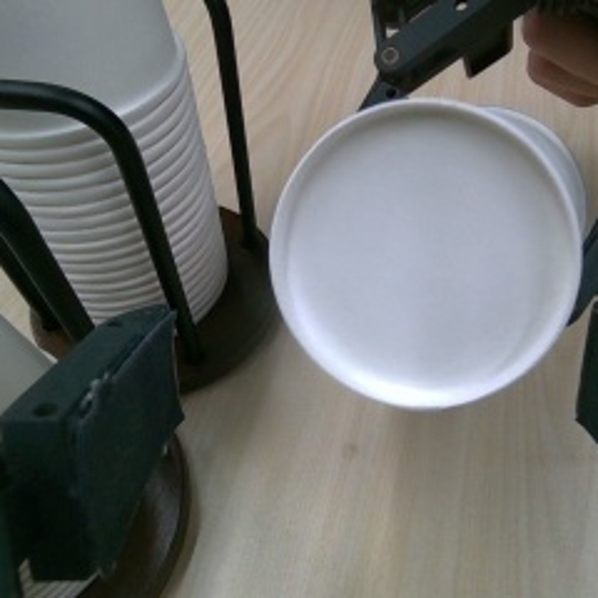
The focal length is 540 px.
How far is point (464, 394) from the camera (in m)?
0.103
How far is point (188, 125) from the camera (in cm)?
17.4
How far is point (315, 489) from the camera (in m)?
0.195
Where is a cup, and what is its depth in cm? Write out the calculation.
Pixel: (427, 227)
Edge pixels: (416, 408), (435, 99)
Span in the image = √((435 − 416)² + (408 − 99)²) = 310 px
Actual span ≈ 5.7 cm
Depth = focal length × actual span / span in the image = 540 × 5.7 / 310 = 9.9 cm
